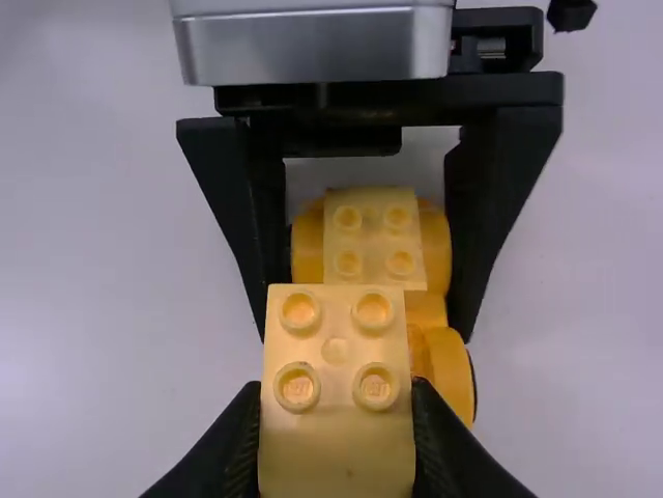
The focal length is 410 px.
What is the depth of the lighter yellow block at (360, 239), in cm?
13.0
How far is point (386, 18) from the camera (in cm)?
7.8
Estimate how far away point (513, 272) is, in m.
0.167
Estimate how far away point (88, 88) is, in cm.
22.5
